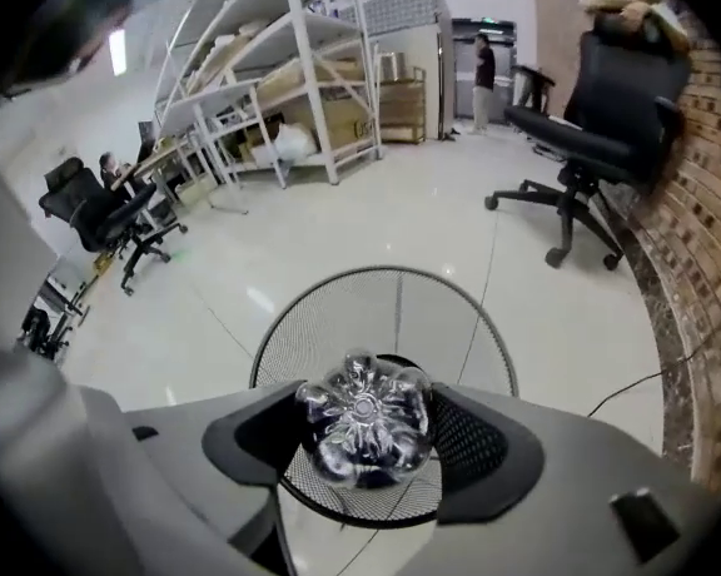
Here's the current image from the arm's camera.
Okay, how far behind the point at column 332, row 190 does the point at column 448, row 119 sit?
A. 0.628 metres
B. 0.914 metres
A.
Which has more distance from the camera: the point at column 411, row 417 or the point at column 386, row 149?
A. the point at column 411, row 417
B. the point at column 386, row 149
B.
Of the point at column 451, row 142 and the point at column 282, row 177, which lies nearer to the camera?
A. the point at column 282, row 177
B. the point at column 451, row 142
A.
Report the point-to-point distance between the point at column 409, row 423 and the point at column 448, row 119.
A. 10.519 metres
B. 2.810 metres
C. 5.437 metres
B.
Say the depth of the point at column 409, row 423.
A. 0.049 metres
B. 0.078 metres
B.
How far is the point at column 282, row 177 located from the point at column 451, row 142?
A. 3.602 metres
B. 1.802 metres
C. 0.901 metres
B.
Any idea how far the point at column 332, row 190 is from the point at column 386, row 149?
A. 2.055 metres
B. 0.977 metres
B.
